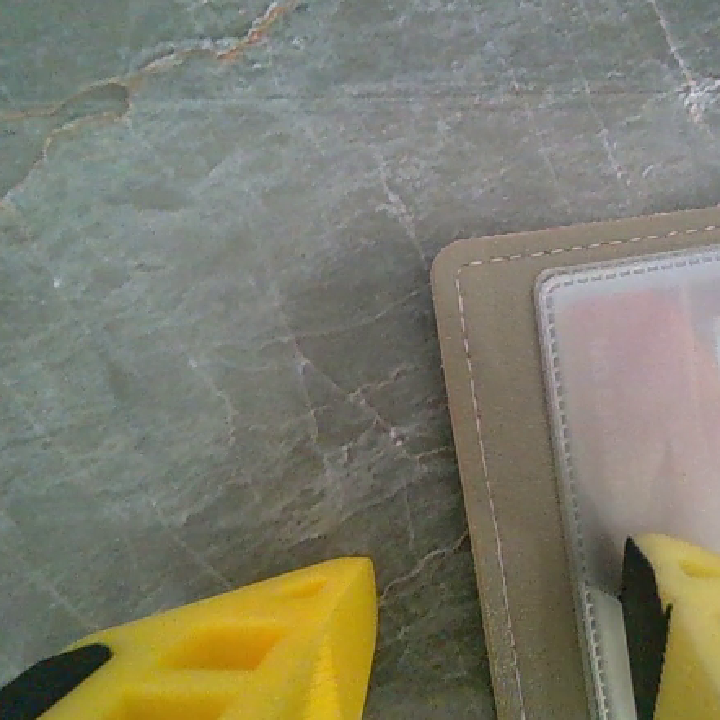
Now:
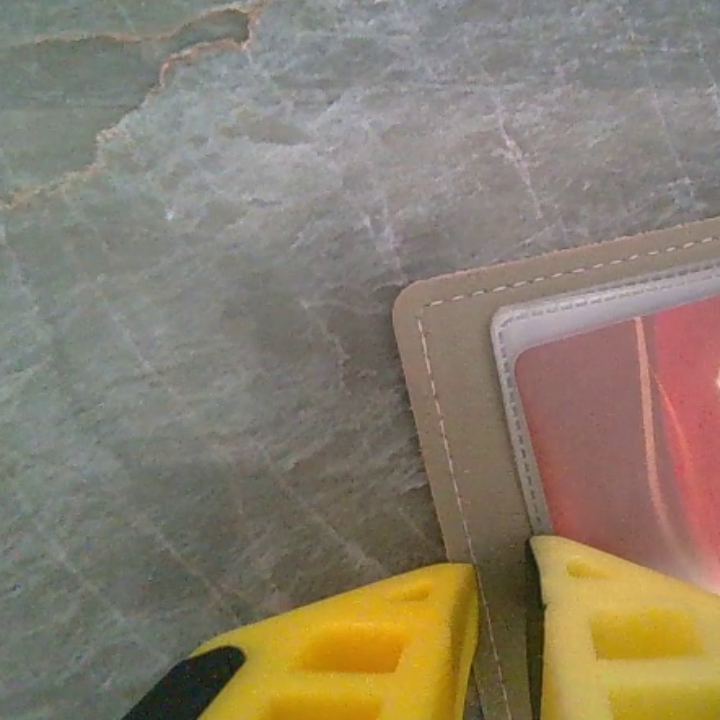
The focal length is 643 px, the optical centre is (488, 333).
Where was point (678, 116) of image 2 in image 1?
[567, 162]
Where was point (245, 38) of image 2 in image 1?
[125, 110]
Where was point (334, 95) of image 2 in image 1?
[215, 160]
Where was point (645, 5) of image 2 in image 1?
[528, 55]
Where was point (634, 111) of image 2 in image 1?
[520, 160]
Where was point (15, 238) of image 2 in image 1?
out of view
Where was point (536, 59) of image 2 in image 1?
[417, 115]
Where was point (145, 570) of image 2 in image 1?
[41, 626]
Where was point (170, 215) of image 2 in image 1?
[57, 283]
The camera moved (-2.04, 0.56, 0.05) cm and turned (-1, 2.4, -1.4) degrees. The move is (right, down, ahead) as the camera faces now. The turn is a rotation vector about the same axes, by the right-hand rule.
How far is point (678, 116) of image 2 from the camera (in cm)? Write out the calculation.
In image 1: (567, 162)
Lens distortion: small
Without the rotation = (567, 162) rotated by (1, -2.4, 1.4) degrees = (544, 152)
Shift in x = 544 − 678 = -134 px
Pixels from centre = 544 − 488 = 56 px
Depth = (focal length × move right − pixels from centre × move ahead) ÷ shift = (643 × (-2.04) − 56 × 0.05) ÷ (-134) = (-1311.72 − 2.8) ÷ (-134) = -1314.52 ÷ (-134) = 9.8 cm
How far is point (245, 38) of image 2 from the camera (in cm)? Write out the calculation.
In image 1: (125, 110)
Lens distortion: small
Without the rotation = (125, 110) rotated by (1, -2.4, 1.4) degrees = (92, 82)
Shift in x = 92 − 245 = -153 px
Pixels from centre = 92 − 488 = -396 px
Depth = (focal length × move right − pixels from centre × move ahead) ÷ shift = (643 × (-2.04) − (-396) × 0.05) ÷ (-153) = (-1311.72 − (-19.8)) ÷ (-153) = -1291.92 ÷ (-153) = 8.4 cm
